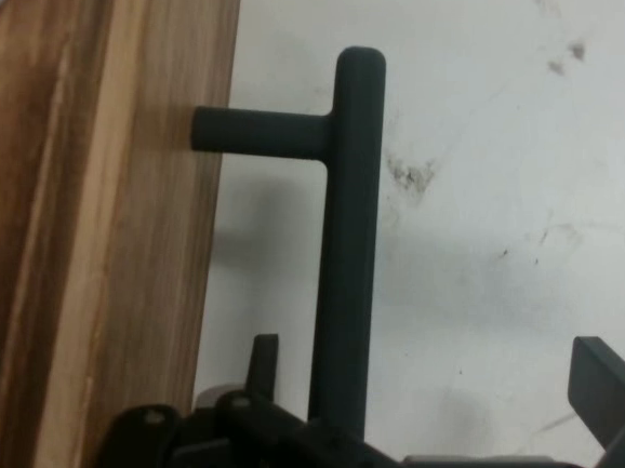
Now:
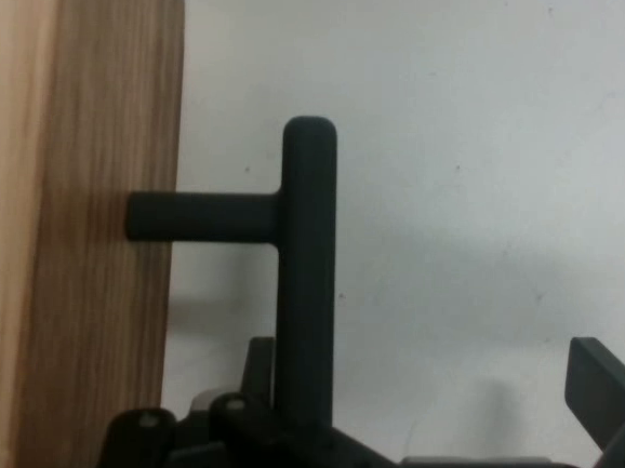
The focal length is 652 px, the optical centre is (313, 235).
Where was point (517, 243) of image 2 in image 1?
out of view
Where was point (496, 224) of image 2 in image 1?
out of view
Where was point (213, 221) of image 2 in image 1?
moved
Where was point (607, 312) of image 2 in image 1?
out of view
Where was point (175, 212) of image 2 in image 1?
moved
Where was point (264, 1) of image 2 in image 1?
out of view
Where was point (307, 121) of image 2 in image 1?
moved
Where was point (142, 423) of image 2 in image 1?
on the gripper
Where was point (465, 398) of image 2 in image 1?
out of view
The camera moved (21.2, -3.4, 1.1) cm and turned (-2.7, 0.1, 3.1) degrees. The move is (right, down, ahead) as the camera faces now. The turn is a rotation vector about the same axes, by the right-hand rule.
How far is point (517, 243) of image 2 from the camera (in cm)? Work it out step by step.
Match in image 1: out of view, so can't triangulate
Estimated depth ≈ 23.9 cm
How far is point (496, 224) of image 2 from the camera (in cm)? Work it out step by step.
Match in image 1: out of view, so can't triangulate
Estimated depth ≈ 24.0 cm
